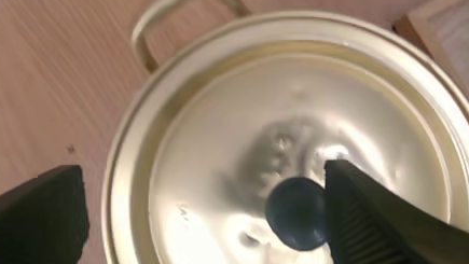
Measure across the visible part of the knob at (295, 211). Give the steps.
Physical size ≈ 2.7 cm
Edges: (293, 177), (298, 250)
Size in the image = √((298 - 293)² + (250 - 177)²) = 73 px
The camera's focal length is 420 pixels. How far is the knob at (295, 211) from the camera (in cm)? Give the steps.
Depth = focal length · physical size / size in the image = 420 · 2.7 / 73 = 15.5 cm
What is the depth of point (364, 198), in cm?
8.9
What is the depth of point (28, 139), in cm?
26.3
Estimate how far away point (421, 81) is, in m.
0.18
